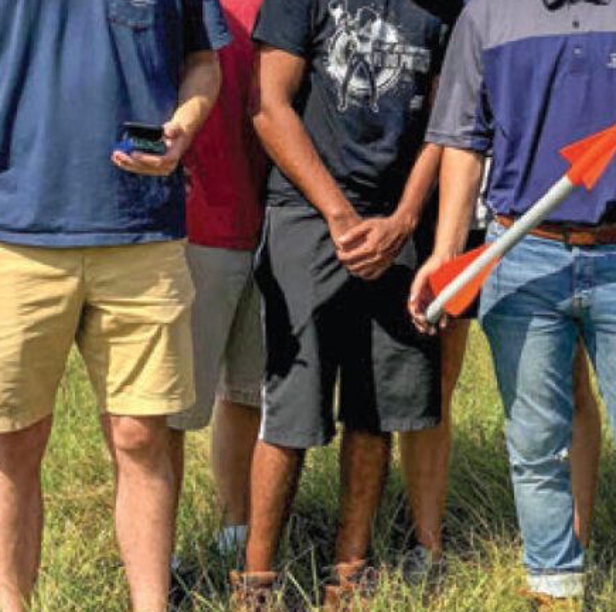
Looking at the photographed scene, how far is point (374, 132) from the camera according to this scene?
3724 mm

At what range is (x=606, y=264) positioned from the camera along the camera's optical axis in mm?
3298

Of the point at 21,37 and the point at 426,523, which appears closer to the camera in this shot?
the point at 21,37

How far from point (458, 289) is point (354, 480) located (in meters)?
0.96

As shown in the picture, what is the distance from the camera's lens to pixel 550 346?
11.2ft

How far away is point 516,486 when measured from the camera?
3611 mm

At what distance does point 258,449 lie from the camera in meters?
3.94

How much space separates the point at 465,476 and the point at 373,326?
4.94ft

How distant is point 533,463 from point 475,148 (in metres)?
1.11

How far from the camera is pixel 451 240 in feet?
11.7

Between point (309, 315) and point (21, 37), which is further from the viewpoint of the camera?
point (309, 315)

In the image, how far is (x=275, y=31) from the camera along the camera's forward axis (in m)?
3.65

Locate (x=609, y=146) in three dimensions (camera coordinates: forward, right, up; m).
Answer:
(3.06, 0.94, 0.49)

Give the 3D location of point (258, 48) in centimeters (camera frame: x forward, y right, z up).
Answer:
(373, -19, 95)

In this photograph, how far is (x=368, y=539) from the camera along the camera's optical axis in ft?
13.4

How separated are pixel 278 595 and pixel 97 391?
3.23 feet

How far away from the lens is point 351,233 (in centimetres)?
363

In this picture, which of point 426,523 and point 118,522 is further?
point 426,523

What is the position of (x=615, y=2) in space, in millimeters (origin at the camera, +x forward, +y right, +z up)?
(3256, 1029, 1017)

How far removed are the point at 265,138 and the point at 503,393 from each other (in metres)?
1.26

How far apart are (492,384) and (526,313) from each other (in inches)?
125
